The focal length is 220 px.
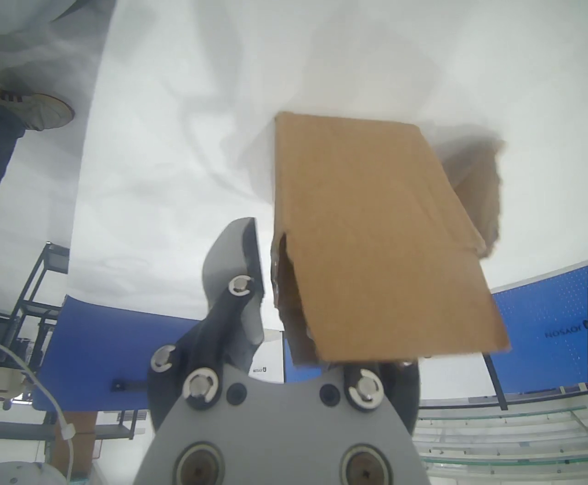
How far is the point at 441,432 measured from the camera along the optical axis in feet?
11.958

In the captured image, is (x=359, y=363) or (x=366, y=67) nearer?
(x=359, y=363)

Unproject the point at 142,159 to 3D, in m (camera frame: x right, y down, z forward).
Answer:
(-0.090, -0.052, 0.135)

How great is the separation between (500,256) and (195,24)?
0.398 meters

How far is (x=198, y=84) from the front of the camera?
3.96 inches

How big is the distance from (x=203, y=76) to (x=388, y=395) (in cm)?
14.4

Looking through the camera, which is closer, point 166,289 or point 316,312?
point 316,312

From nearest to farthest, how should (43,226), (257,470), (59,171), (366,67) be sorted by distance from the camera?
(257,470) → (366,67) → (59,171) → (43,226)

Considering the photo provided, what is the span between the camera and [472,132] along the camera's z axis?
12.6cm

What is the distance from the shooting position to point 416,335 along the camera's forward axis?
6.8 centimetres

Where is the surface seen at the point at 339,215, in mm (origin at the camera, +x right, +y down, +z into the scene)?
(22, -11, 88)

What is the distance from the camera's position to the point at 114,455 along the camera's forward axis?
14.687 ft

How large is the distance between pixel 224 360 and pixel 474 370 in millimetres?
3046

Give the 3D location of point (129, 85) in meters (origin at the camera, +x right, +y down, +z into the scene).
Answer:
(-0.074, -0.075, 0.099)

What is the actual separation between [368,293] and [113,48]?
0.142m

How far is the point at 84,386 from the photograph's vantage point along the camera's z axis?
0.405 metres

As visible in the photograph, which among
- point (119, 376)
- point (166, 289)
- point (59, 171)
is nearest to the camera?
point (166, 289)

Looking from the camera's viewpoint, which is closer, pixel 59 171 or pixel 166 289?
pixel 166 289

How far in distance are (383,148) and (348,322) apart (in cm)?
8.8

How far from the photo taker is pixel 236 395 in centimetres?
6.1

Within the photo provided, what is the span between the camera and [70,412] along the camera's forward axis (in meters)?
0.443

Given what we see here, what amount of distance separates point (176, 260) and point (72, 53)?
2.677 ft

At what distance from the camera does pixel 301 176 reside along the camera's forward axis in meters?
0.094
